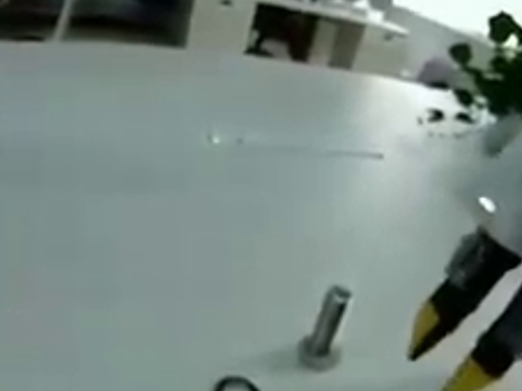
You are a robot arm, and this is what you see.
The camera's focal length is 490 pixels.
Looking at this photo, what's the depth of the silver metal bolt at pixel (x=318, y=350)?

39.6 cm.

